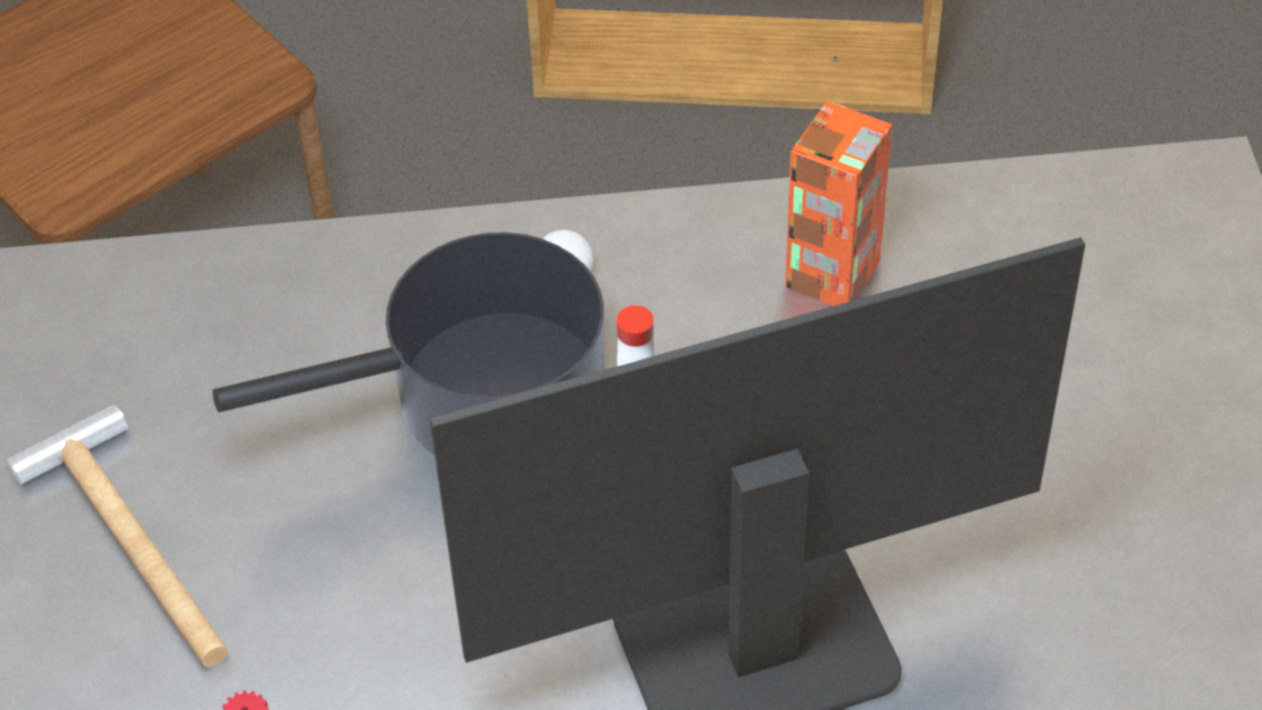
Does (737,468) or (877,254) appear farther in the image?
(877,254)

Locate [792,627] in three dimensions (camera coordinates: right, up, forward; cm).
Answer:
(13.7, -23.1, 202.3)

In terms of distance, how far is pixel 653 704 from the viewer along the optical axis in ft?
6.695

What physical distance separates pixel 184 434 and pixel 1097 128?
1968 mm

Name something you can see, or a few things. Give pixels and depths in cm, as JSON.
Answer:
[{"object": "hammer", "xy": [121, 521], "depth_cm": 215.6}, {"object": "box", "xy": [836, 204], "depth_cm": 222.1}]

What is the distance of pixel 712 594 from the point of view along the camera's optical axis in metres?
2.110

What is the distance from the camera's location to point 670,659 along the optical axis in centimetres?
206.9

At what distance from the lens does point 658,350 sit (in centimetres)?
230.2

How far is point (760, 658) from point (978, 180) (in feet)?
2.082

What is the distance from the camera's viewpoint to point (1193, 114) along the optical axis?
379.6cm

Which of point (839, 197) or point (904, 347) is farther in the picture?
point (839, 197)

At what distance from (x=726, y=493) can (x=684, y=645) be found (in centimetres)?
23.9

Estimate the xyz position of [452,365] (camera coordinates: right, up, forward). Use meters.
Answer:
(-0.171, -0.010, 2.290)

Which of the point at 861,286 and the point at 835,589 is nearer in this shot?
the point at 835,589

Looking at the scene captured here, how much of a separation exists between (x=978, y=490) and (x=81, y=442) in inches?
32.64

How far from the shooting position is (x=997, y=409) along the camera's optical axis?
6.323 feet

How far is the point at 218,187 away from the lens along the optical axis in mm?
3742

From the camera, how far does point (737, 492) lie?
186.3 centimetres
